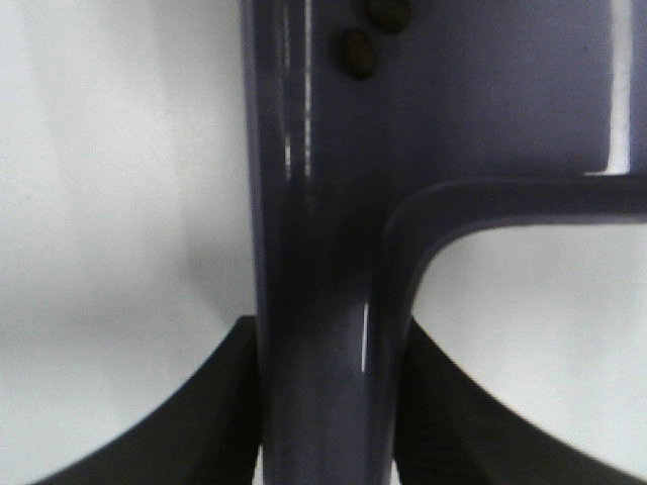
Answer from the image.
Measured from the camera, the dustpan handle near (324, 253) is 11.9cm away.
Measured from the camera, the spot at pixel (173, 407) is 7.9cm away.
Measured from the camera, the spot at pixel (72, 454) is 13.8cm away.
Measured from the camera, the spot at pixel (332, 85) is 10.6cm away.
Measured from the camera, the spot at pixel (483, 131) is 11.4cm away.
Measured from the camera, the spot at pixel (209, 388) is 8.5cm away.
Looking through the camera, the spot at pixel (565, 125) is about 11.6cm away.
